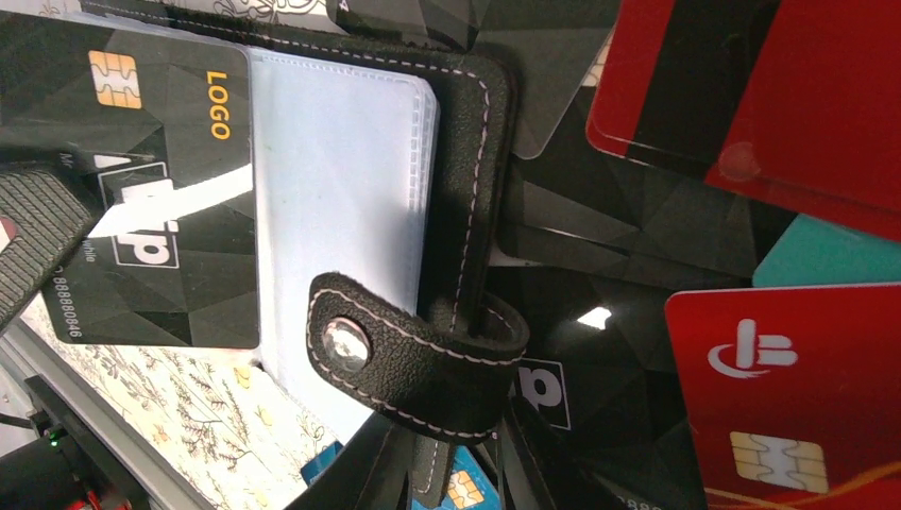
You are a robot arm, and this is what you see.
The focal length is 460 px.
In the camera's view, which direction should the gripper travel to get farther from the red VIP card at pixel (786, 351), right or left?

Left

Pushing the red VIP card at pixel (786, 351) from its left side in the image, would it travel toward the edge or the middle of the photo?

The edge

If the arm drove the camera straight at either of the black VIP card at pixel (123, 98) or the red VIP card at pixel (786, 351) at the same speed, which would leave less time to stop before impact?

The red VIP card

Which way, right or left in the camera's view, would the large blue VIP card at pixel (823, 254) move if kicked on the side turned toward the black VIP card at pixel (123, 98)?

Right

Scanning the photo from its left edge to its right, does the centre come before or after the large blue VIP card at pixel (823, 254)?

Before

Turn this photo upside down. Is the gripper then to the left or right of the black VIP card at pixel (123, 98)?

Left

